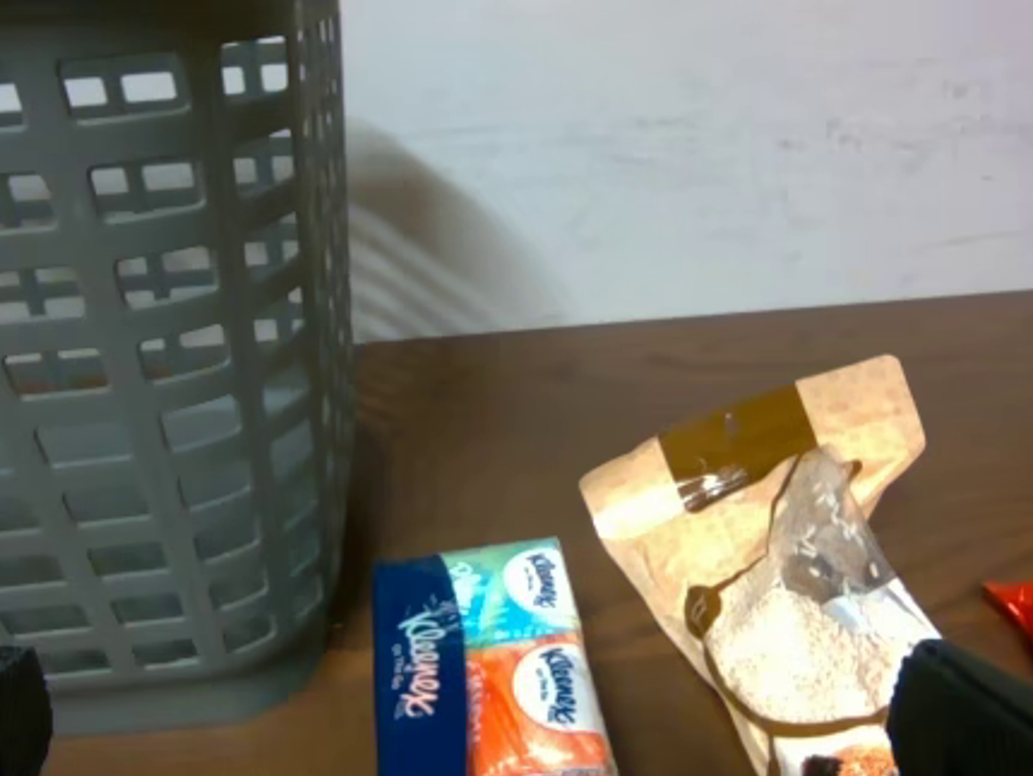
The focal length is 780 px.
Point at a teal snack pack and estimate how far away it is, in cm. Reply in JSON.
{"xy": [510, 580], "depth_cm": 28.9}
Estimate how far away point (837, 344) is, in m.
0.576
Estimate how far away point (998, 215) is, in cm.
60.3
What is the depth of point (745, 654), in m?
0.302
